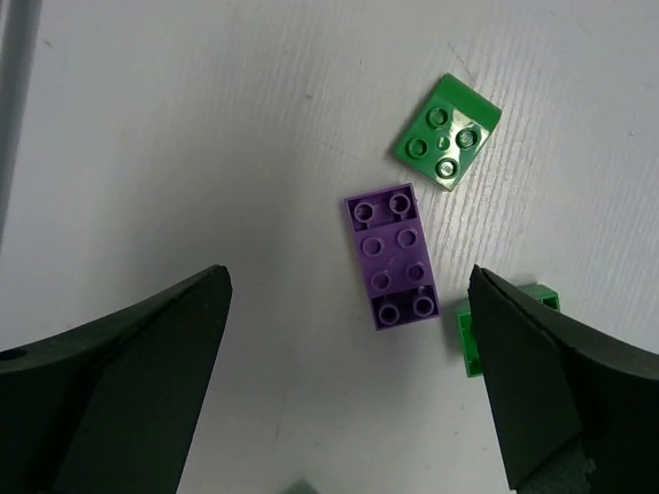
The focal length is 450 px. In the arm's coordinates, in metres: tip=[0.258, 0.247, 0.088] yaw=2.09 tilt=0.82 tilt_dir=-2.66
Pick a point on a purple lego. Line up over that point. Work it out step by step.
Purple lego: pixel (384, 216)
Where the gripper would land: (348, 250)
Offset right in the image: about 0.016 m
Offset up in the image: about 0.018 m
Image right, in the arm's axes = (cos(yaw), sin(yaw)) = (cos(2.09), sin(2.09)) = (-0.496, 0.868)
Image up, in the arm's axes = (-sin(yaw), cos(yaw)) = (-0.868, -0.496)
Move = offset right * image right + offset up * image up = 0.016 * (-0.496, 0.868) + 0.018 * (-0.868, -0.496) = (-0.024, 0.005) m
New position = tip + move = (0.258, 0.247) + (-0.024, 0.005) = (0.234, 0.252) m
Length of the move = sqrt((-0.024)^2 + 0.005^2) = 0.025 m
Lined up to begin with (within 0.02 m)? 0.025 >= 0.02, so no
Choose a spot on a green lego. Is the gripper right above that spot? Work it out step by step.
Green lego: pixel (455, 123)
Where the gripper would land: (348, 250)
Offset right in the image: about 0.047 m
Offset up in the image: about 0.061 m
Image right, in the arm's axes = (cos(yaw), sin(yaw)) = (cos(2.09), sin(2.09)) = (-0.496, 0.868)
Image up, in the arm's axes = (-sin(yaw), cos(yaw)) = (-0.868, -0.496)
Move = offset right * image right + offset up * image up = 0.047 * (-0.496, 0.868) + 0.061 * (-0.868, -0.496) = (-0.076, 0.011) m
New position = tip + move = (0.258, 0.247) + (-0.076, 0.011) = (0.182, 0.258) m
Length of the move = sqrt((-0.076)^2 + 0.011^2) = 0.077 m
Lined up (within 0.02 m)? 0.077 >= 0.02, so no
